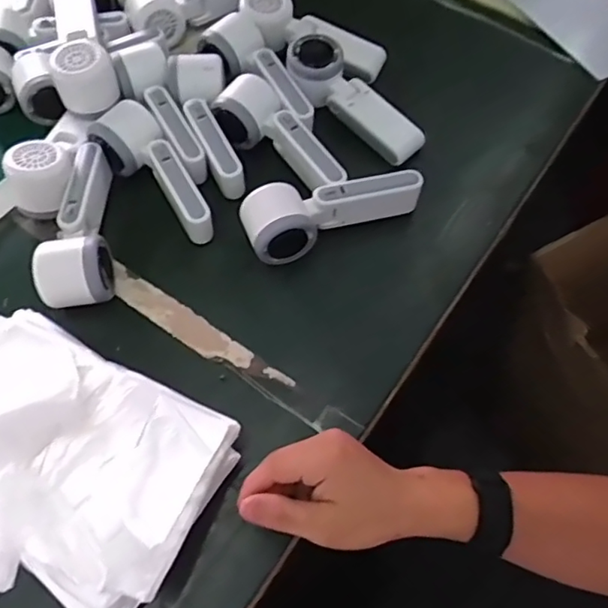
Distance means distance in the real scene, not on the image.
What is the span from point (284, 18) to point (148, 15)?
14.8 centimetres

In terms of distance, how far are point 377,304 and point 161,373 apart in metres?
0.215

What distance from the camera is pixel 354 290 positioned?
0.568 meters

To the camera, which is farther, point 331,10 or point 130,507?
point 331,10

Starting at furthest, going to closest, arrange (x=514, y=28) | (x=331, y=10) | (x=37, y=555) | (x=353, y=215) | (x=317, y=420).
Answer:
(x=331, y=10)
(x=514, y=28)
(x=353, y=215)
(x=317, y=420)
(x=37, y=555)

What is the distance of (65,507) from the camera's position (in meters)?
0.387

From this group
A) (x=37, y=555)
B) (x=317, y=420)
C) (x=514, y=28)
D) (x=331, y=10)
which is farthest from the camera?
(x=331, y=10)

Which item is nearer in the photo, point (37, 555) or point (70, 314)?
point (37, 555)

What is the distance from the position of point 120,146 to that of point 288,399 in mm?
291

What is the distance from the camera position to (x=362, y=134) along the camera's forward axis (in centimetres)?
59.2

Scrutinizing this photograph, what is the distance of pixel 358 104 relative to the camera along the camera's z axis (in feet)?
1.915

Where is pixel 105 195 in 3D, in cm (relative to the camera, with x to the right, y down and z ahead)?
(-19.4, -10.6, 56.2)

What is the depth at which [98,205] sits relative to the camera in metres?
0.549

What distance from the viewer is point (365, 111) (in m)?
0.581

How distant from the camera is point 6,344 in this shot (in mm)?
449

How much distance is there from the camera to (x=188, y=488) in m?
0.404

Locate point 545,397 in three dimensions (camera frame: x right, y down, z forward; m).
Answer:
(0.266, 0.103, 0.634)

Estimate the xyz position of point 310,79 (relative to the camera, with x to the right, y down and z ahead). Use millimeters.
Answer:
(7, -231, 593)

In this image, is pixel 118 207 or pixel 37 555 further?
pixel 118 207

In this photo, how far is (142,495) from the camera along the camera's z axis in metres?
0.401

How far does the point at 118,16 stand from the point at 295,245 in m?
0.367

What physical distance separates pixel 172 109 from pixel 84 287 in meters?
0.206

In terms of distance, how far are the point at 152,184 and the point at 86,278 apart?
13.7cm
